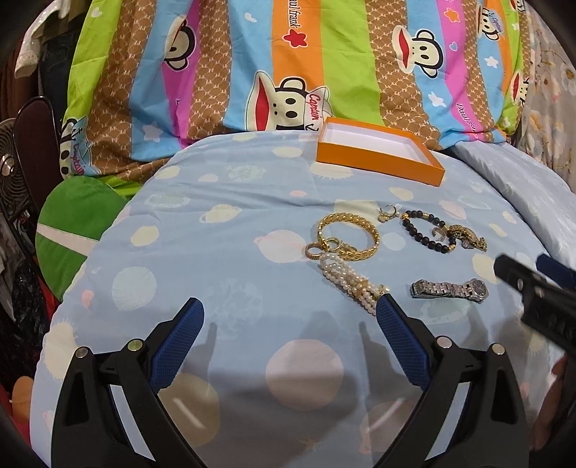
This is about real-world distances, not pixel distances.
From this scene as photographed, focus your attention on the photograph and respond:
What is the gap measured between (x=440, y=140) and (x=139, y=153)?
76.9 centimetres

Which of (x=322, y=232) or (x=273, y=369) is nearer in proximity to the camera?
(x=273, y=369)

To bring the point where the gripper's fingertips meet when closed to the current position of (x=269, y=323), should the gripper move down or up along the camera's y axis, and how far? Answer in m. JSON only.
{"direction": "down", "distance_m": 0.026}

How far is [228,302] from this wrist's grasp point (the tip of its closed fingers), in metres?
0.05

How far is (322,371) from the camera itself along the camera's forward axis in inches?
4.53

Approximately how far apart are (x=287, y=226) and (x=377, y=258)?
89mm

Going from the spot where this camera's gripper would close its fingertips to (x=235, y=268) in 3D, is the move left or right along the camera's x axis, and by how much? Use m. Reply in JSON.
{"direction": "left", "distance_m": 0.042}

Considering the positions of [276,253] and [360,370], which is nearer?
[360,370]

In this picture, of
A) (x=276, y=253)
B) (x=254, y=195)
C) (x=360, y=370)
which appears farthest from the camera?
(x=254, y=195)

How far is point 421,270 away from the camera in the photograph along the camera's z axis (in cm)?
17.0

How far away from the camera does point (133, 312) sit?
137 millimetres

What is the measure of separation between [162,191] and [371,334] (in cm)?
29.3

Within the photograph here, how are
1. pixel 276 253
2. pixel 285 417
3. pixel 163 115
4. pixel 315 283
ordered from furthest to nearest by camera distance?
1. pixel 163 115
2. pixel 276 253
3. pixel 315 283
4. pixel 285 417

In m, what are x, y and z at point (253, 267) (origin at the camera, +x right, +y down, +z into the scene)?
(-0.028, 0.027, 0.177)

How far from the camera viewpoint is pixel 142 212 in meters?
0.23

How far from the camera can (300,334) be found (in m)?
0.13

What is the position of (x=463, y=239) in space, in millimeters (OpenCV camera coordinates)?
(203, 6, 196)

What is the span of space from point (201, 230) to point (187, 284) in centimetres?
6.5

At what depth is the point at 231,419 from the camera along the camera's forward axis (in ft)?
0.30

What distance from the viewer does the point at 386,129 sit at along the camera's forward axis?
1.389ft

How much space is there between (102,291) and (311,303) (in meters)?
0.19

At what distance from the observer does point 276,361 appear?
12.0cm

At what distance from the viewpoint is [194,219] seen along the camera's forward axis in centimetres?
22.1

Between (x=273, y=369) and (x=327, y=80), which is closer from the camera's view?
(x=273, y=369)

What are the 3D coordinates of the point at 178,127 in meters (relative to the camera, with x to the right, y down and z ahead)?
(-0.297, -0.287, 0.499)

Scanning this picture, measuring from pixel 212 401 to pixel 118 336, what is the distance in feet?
0.30

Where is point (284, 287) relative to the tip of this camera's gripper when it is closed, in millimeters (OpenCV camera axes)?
(-2, 5, 32)
